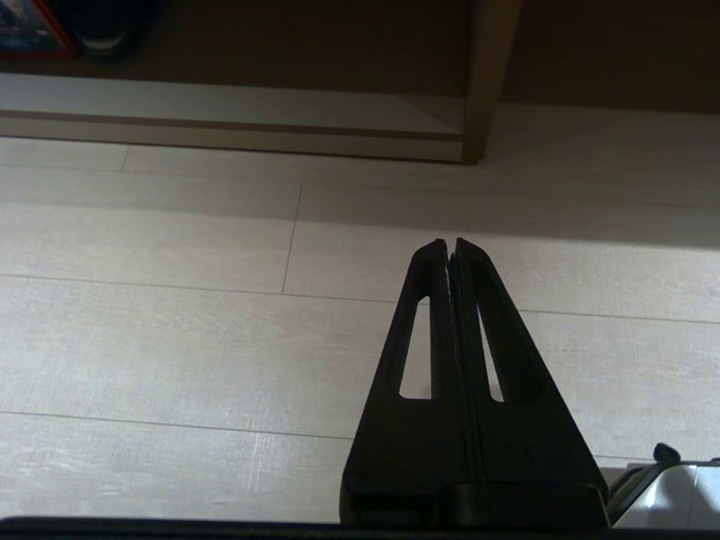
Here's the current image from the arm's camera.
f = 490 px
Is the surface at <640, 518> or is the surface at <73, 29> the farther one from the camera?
surface at <73, 29>

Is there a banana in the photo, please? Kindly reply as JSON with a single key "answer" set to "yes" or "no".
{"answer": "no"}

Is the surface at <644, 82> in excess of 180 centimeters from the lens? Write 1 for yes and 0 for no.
0

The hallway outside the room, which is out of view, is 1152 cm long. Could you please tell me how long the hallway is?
The hallway is 1152 cm long.

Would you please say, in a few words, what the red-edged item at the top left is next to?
A dark, rounded object

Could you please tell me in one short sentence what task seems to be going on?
The gripper is closed and empty in front of a wooden unit, so no particular task is clear.

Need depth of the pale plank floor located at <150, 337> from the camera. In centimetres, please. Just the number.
74.7

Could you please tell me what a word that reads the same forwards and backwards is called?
A palindrome

